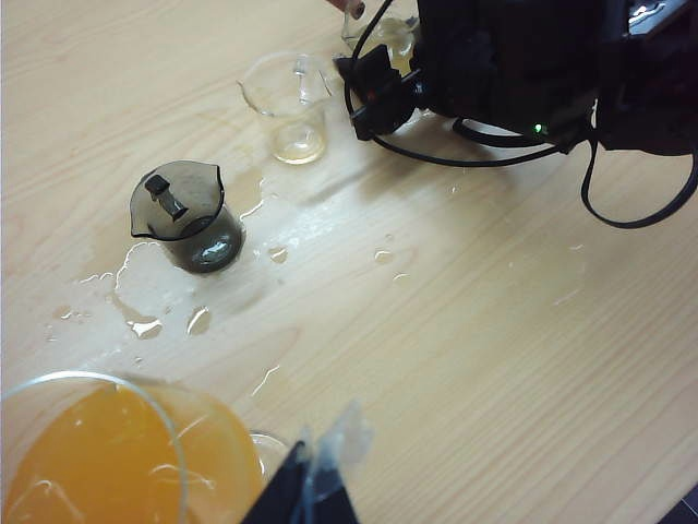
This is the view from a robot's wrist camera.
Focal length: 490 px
Along the approach direction, how far is the cup at (285, 84) past the fingertips in cm? Digits only.
38.9
Gripper-to-cup at (285, 84) alignment offset, please. Report lengths in cm.
left 5.8; up 0.6
